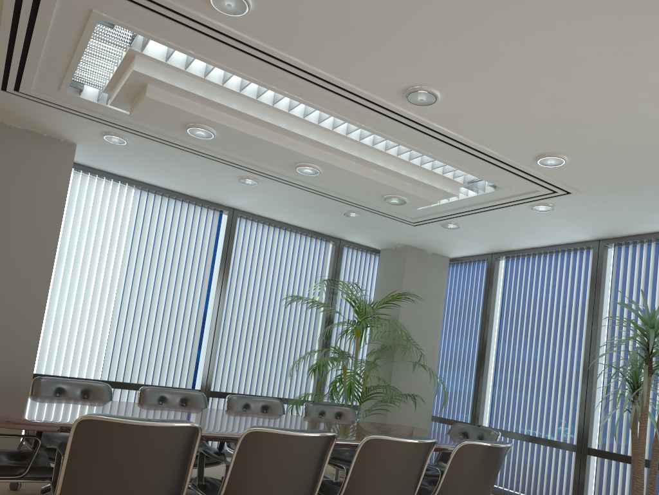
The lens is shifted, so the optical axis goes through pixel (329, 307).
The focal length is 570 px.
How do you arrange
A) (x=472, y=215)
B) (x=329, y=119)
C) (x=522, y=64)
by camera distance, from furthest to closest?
(x=472, y=215), (x=329, y=119), (x=522, y=64)

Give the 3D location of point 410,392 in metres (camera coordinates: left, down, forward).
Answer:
(-1.11, 1.14, 7.70)

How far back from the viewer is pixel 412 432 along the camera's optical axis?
17.5 feet

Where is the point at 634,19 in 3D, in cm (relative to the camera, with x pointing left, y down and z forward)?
(-144, -136, 268)

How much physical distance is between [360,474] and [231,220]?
4.23m

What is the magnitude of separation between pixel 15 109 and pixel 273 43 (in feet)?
9.16

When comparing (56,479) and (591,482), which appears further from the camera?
(591,482)

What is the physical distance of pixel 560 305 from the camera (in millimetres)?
6688

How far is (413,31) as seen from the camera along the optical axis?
2.99m

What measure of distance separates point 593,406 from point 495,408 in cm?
138

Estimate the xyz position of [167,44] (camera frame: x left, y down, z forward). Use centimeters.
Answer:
(98, -159, 344)

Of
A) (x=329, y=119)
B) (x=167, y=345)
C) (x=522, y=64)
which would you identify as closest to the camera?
(x=522, y=64)

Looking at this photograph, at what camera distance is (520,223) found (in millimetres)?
6080

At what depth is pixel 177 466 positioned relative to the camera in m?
3.02

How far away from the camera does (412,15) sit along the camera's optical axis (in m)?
2.86

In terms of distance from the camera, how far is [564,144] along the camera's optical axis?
160 inches

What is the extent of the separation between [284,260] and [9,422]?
15.9 ft

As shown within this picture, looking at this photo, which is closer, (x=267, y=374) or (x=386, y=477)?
(x=386, y=477)

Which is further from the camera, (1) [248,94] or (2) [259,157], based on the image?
(2) [259,157]

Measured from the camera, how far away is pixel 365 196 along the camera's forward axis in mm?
5279

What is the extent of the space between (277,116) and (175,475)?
261 centimetres

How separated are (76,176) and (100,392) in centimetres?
267

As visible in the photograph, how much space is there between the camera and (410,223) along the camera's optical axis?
6.63 m
